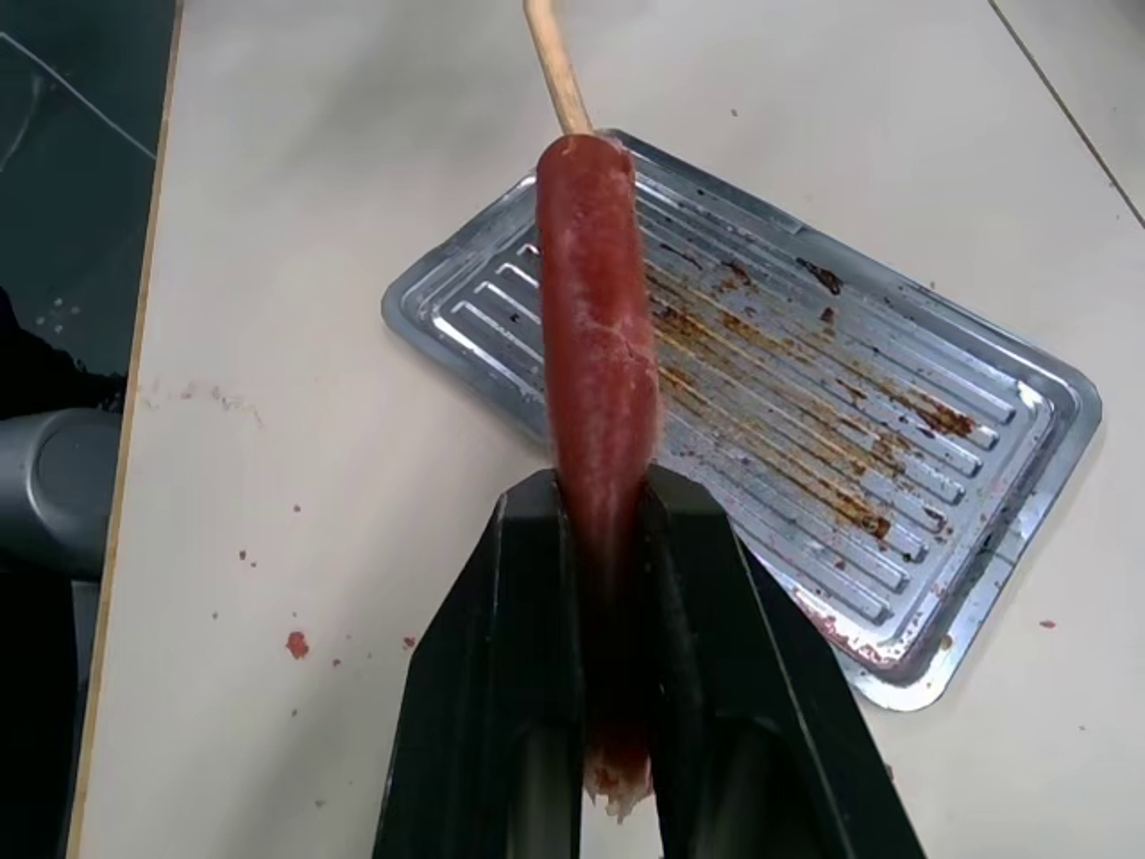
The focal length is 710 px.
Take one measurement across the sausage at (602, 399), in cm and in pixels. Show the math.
Actual size ≈ 9.3 cm
Opposite edges: (587, 136), (627, 811)
Size in the image = √((627 - 587)² + (811 - 136)²) = 676 px
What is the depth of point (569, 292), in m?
0.095
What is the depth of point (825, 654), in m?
0.065
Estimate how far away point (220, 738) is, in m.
0.208
